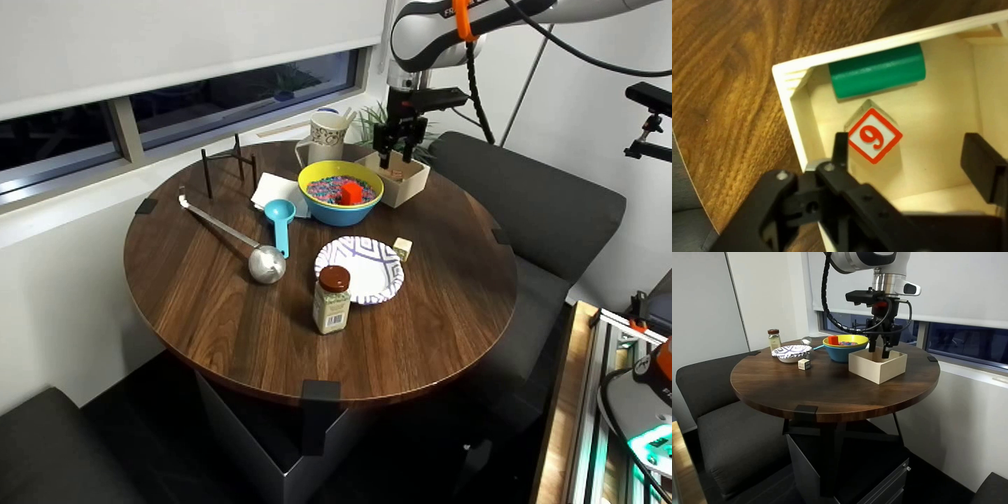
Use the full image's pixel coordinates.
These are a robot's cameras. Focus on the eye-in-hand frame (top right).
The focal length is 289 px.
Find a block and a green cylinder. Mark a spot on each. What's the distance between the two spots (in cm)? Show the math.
Block: at (875, 136), depth ~ 19.5 cm
Green cylinder: at (878, 71), depth ~ 18.4 cm
Difference across the image ~ 4.2 cm
Depth difference = 19.5 - 18.4 = 1.1 cm
Straight-line distance = sqrt(difference across the image**2 + depth difference**2) = sqrt(4.2**2 + 1.1**2) = 4.3 cm
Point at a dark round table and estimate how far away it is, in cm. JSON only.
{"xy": [727, 52], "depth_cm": 21.0}
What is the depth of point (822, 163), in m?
0.123
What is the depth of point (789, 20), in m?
0.205
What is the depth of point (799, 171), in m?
0.233
